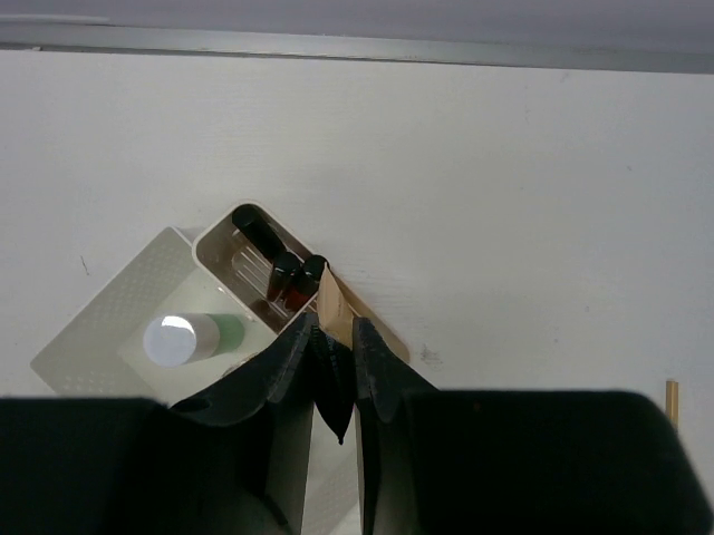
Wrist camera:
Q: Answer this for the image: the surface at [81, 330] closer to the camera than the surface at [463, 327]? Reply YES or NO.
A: YES
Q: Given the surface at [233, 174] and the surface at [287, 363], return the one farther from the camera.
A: The surface at [233, 174]
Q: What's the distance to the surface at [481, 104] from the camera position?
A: 380 millimeters
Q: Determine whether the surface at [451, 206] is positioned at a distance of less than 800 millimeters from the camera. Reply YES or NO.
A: YES
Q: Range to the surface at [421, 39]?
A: 401 millimeters
